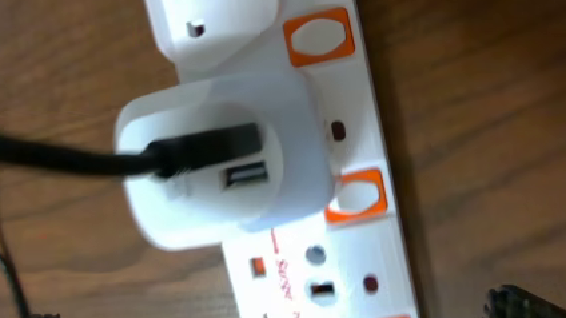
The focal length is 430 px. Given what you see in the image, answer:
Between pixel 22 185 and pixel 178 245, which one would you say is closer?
pixel 178 245

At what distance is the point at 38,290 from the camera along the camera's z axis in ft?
0.743

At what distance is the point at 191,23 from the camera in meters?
0.149

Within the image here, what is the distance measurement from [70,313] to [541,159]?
230 millimetres

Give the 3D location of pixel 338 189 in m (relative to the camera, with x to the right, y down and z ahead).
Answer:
(0.019, 0.010, 0.149)

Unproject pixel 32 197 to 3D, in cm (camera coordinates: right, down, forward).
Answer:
(-13.1, 2.0, 21.8)

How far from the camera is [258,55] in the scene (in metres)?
0.145

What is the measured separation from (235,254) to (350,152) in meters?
0.058

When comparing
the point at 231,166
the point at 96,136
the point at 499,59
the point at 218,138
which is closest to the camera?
the point at 218,138

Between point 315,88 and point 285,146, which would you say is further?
point 315,88

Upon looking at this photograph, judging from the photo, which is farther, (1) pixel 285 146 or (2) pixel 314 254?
(2) pixel 314 254

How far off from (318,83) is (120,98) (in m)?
0.100

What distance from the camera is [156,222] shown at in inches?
5.34

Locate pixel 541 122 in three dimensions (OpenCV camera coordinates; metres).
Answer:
(0.088, -0.012, 0.153)

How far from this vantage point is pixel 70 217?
213mm

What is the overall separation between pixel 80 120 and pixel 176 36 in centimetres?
8.3

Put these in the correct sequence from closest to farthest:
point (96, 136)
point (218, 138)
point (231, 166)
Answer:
point (218, 138), point (231, 166), point (96, 136)

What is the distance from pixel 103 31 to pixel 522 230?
189mm

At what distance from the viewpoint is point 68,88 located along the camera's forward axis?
20.2cm

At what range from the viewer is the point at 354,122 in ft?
0.480

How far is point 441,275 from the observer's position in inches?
6.63

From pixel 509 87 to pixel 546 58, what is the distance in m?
0.014

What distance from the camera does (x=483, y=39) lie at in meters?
0.154
